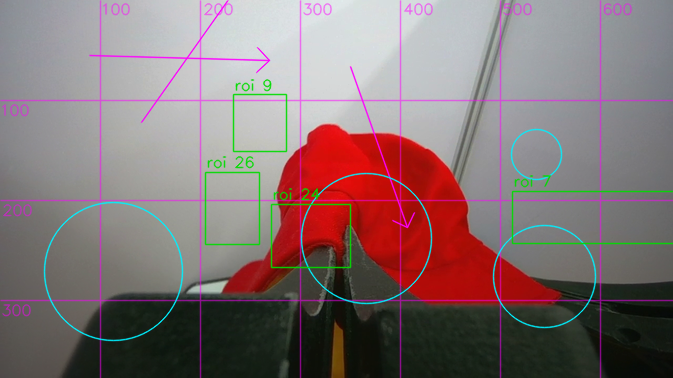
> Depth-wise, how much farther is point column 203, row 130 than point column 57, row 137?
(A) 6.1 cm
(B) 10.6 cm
(B) 10.6 cm
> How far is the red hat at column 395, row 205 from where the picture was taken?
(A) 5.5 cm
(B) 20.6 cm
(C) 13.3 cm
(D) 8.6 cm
(B) 20.6 cm
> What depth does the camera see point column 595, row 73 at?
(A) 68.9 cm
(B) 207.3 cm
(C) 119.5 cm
(A) 68.9 cm
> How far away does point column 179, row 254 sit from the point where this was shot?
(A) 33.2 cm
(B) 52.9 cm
(B) 52.9 cm
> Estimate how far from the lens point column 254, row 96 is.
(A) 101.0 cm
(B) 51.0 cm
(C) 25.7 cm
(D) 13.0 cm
(B) 51.0 cm
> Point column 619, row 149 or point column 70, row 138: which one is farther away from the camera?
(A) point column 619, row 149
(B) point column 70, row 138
(A) point column 619, row 149
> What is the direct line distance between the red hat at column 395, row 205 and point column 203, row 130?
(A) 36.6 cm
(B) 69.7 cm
(A) 36.6 cm
